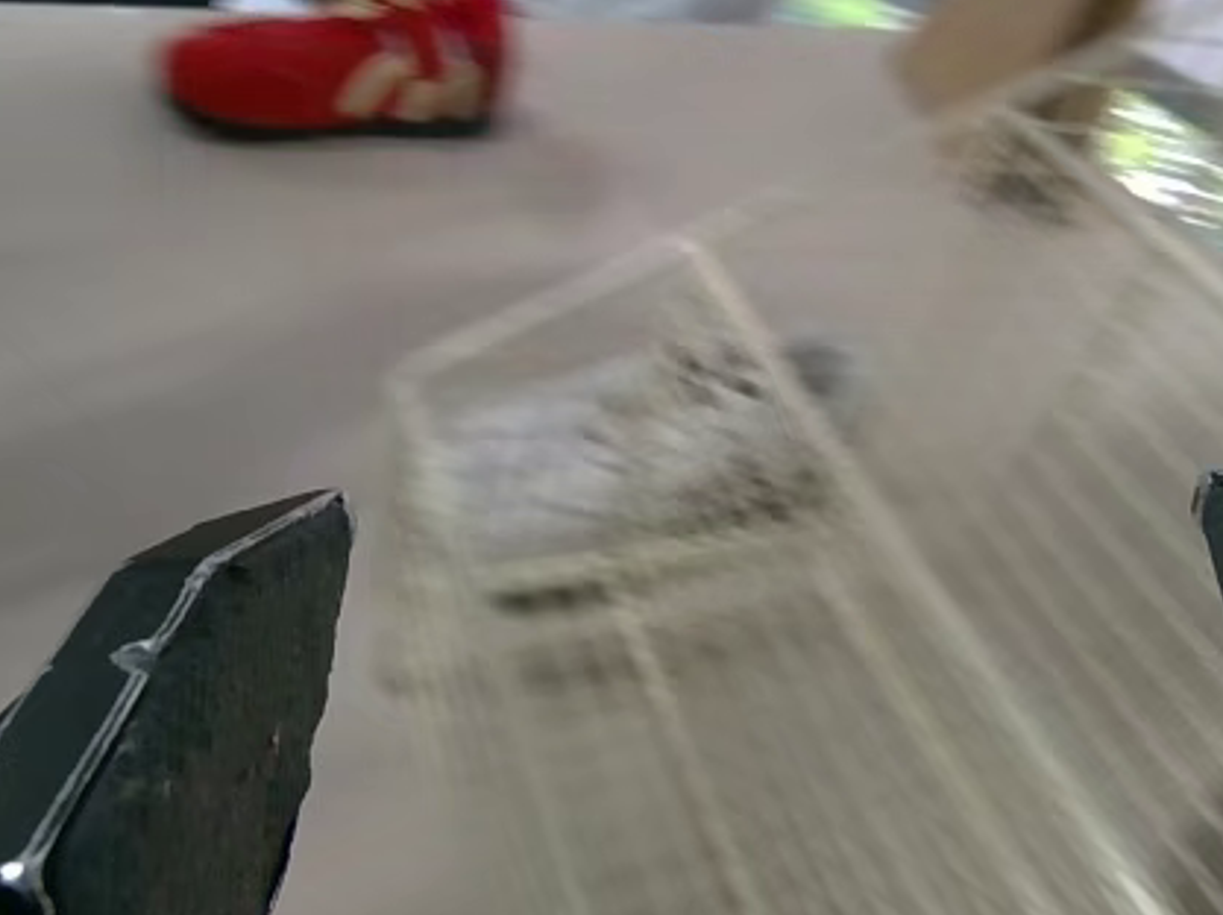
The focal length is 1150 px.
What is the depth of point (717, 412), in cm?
33.9
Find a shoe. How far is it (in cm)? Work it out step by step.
Position in the image: (400, 57)
Edges: (162, 58), (508, 58)
Size in the image = 508 - 162 = 346 px
Real size: about 14.8 cm
Depth = focal length * real size / size in the image = 1150 * 14.8 / 346 = 49.2 cm
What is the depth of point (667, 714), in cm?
33.1
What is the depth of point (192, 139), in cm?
49.2
